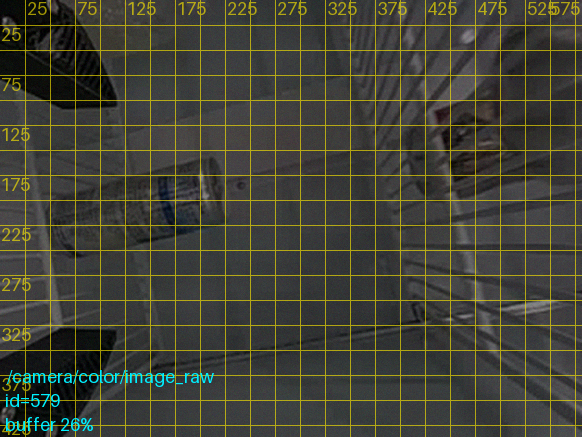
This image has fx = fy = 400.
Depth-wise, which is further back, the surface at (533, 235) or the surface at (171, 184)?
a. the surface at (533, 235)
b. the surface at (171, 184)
a
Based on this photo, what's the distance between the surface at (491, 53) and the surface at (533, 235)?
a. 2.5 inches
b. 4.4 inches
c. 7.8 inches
c
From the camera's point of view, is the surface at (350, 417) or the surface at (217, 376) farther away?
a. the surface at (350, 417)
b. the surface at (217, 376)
b
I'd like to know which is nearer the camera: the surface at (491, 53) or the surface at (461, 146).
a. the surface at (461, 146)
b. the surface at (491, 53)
a
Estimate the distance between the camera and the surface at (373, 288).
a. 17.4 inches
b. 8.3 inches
a
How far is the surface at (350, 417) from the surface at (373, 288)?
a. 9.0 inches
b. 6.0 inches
a
